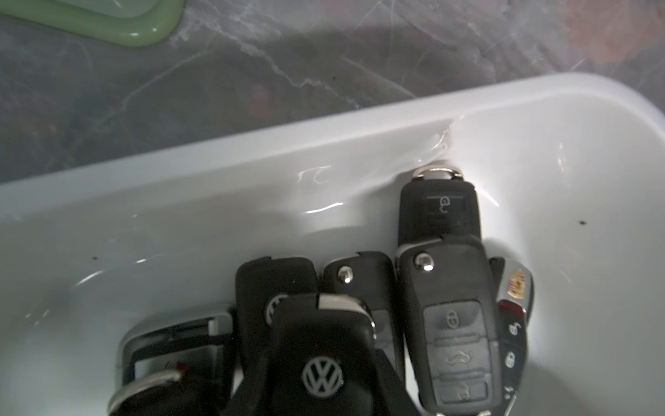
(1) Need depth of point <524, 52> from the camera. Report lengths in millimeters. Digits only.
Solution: 157
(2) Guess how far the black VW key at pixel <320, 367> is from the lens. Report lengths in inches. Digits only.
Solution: 3
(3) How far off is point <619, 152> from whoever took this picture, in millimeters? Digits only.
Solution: 88
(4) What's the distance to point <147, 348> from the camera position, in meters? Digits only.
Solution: 0.09
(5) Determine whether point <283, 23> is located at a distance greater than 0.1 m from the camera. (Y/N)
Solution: Y.
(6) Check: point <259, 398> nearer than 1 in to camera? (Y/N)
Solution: N.
